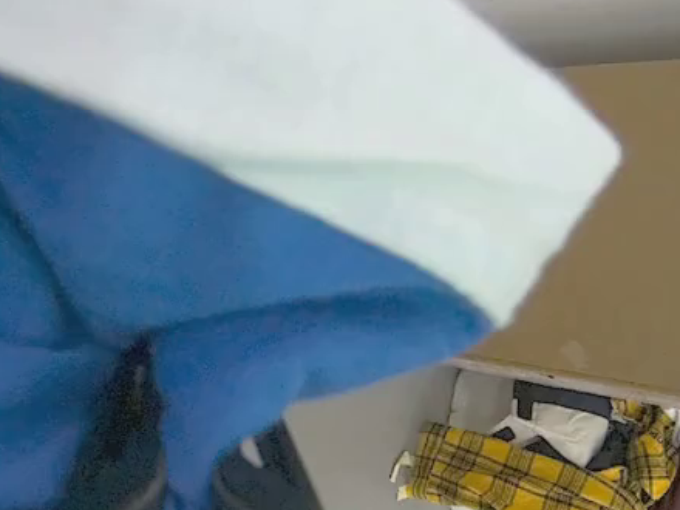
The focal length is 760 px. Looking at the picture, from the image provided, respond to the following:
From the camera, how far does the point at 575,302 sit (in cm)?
59.4

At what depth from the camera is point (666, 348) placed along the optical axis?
0.56 meters

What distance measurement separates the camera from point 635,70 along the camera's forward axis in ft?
2.01

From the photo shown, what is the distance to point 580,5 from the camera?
2.067ft

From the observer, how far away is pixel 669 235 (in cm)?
57.4

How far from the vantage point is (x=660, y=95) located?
0.60 metres

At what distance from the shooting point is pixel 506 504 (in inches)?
40.50

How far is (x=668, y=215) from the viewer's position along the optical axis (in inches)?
22.77

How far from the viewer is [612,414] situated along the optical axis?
1.02 m
